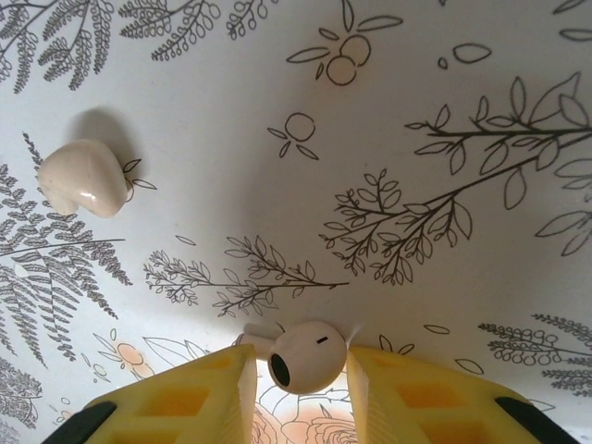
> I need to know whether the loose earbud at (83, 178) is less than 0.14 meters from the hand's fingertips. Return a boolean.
True
